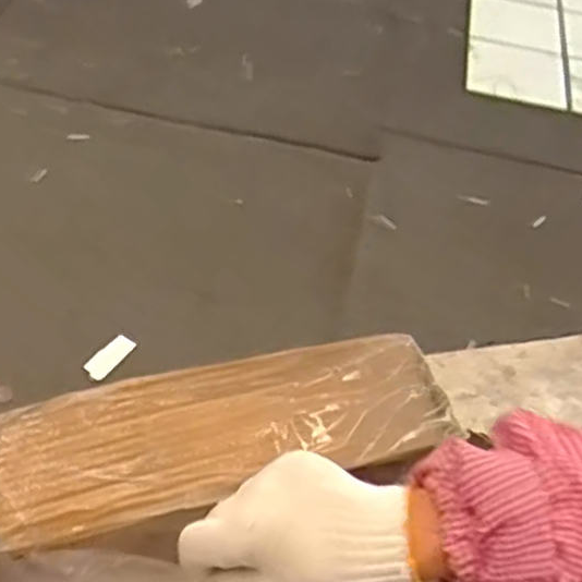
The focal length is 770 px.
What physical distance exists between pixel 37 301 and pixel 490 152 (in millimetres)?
1584

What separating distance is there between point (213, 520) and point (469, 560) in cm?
13.7

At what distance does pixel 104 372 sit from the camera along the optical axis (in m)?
1.605

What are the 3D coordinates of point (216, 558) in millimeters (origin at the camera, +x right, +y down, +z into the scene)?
(-41, 148, 413)

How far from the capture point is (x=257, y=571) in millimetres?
407

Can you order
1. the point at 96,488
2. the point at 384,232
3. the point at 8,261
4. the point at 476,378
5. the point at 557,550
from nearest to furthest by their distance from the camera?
the point at 557,550, the point at 96,488, the point at 476,378, the point at 8,261, the point at 384,232

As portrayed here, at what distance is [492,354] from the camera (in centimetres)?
84.7

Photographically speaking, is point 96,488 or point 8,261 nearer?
point 96,488

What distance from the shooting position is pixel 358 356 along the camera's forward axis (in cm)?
54.8

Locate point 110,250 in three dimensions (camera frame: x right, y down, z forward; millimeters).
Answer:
(-503, -114, 2123)

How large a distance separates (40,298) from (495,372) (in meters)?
1.494

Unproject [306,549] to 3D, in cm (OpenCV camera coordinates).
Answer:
(0.8, 13.7, 40.0)

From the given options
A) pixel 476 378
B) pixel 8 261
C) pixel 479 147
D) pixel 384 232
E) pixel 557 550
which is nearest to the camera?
pixel 557 550

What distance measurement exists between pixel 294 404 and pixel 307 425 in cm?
1.7

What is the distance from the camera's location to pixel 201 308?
212.5 centimetres

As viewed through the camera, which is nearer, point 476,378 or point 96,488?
point 96,488

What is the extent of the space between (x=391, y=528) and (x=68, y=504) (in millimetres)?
193

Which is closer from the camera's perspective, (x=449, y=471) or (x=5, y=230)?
(x=449, y=471)

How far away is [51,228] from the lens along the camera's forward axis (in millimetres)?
2091

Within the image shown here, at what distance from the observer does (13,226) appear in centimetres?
203.7

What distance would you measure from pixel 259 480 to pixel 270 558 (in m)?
0.047

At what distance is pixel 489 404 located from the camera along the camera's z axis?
0.801 m

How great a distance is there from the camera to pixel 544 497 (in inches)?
15.48
